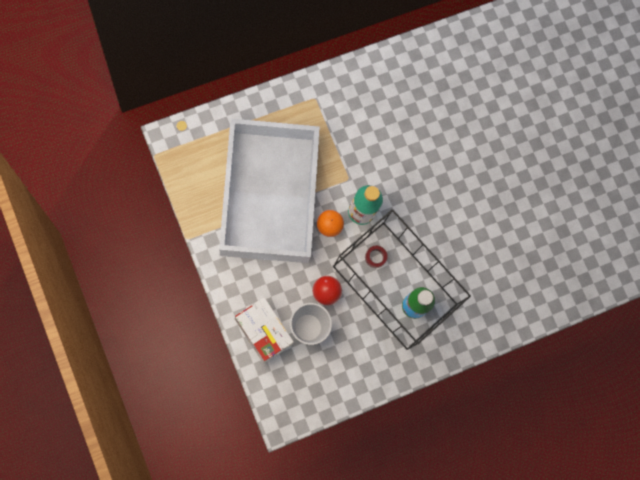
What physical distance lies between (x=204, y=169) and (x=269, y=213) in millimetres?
180

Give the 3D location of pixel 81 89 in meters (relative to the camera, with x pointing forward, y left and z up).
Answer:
(3.026, 0.717, 0.453)

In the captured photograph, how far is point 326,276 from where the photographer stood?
87.58 inches

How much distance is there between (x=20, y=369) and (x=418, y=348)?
1.221 m

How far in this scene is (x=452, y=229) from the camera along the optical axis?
2.325 metres

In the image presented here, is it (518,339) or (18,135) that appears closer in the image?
(518,339)

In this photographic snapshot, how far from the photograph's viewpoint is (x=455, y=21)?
7.984 feet

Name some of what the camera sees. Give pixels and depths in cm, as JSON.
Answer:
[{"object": "ball", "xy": [327, 290], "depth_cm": 220.1}]

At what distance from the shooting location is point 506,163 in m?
2.371

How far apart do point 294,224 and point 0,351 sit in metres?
1.072

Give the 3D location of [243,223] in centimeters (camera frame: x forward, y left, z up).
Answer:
(227.9, 17.3, 3.7)

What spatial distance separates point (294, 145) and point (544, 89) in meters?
0.622

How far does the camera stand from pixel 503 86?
7.908ft

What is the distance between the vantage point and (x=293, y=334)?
2.165 m

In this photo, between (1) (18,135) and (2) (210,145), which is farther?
(1) (18,135)

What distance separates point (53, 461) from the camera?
2.799 m

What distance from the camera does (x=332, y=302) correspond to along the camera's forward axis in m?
2.217

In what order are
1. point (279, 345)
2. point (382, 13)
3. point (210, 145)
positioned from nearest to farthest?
1. point (279, 345)
2. point (210, 145)
3. point (382, 13)
